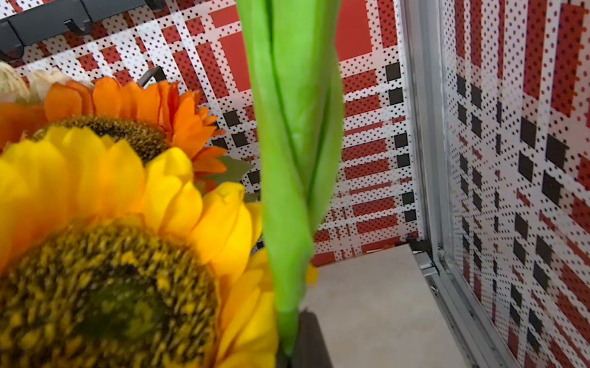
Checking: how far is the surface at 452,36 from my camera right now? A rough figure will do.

around 37 cm

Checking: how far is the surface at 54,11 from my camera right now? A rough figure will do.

around 33 cm

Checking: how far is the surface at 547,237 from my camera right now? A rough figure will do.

around 31 cm

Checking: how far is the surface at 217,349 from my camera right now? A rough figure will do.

around 8 cm

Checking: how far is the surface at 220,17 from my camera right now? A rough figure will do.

around 39 cm

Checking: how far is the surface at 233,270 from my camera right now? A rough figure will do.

around 10 cm

